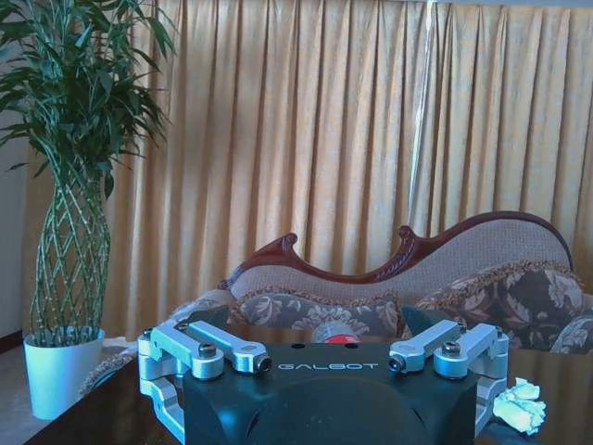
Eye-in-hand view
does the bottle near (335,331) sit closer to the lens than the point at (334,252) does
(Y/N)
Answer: Y
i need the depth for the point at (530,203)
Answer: 2.28 metres
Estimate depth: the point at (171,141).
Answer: 2.34 metres
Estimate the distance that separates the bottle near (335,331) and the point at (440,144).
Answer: 2.10 metres
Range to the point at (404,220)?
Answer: 2.27 metres
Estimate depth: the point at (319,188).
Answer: 2.31 metres
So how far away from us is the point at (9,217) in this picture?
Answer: 2.27 metres
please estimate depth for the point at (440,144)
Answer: 2.28 metres
